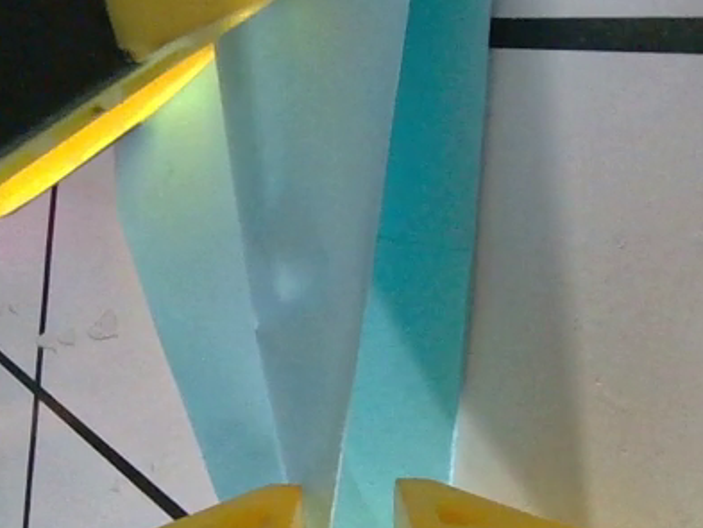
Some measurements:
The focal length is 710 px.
- fingertip advance needed to reach the paper at (383, 272): 2.6 centimetres
- horizontal and vertical fingertip correction for the paper at (383, 272): right by 0.6 centimetres, up by 2.3 centimetres
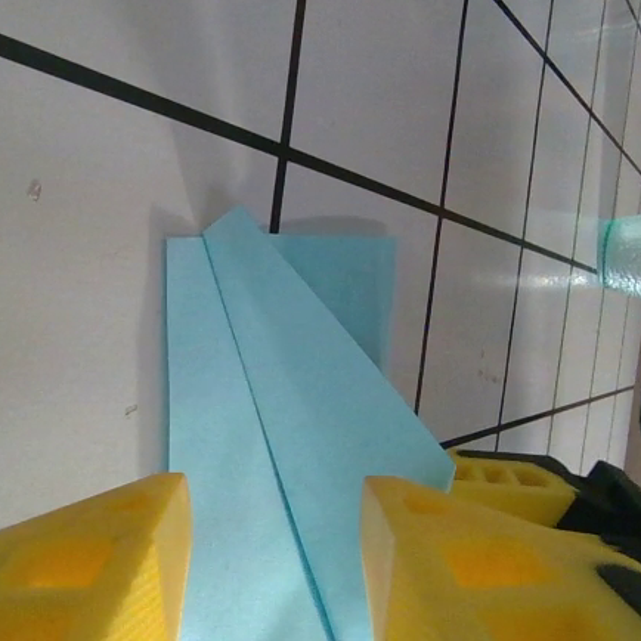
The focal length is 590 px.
- fingertip advance needed to reach the flat paper at (282, 377): 6.5 centimetres
